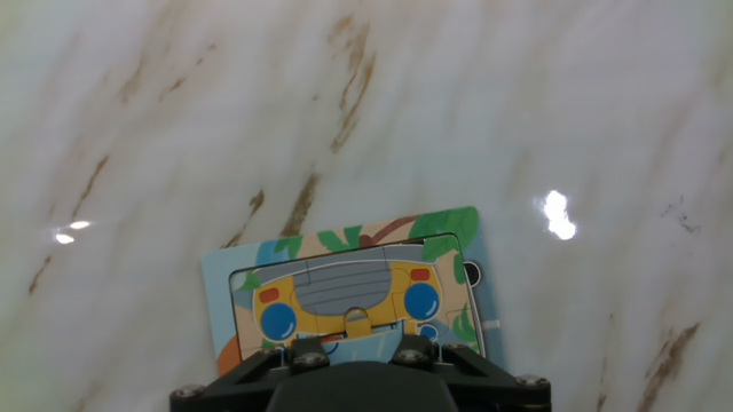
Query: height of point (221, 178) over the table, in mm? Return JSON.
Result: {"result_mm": 0}
